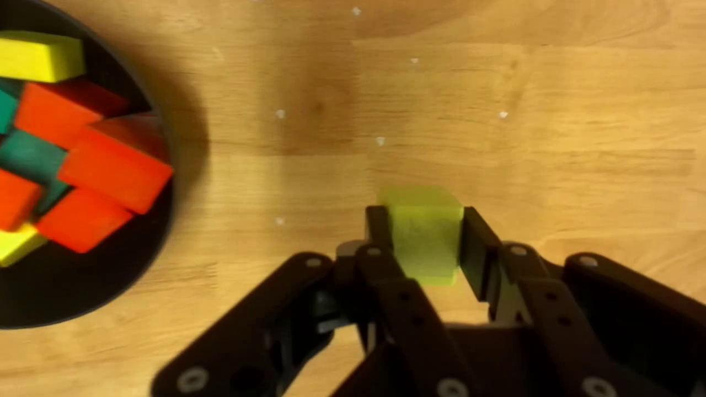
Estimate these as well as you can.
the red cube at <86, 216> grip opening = 4.0 cm
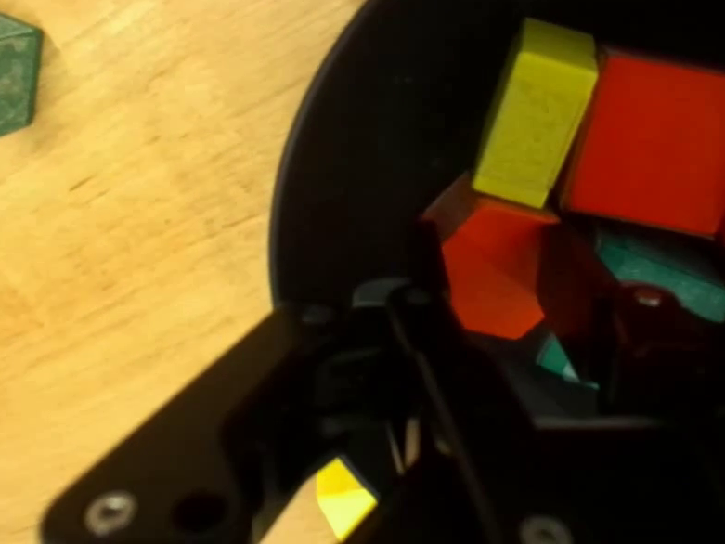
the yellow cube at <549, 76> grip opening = 1.9 cm
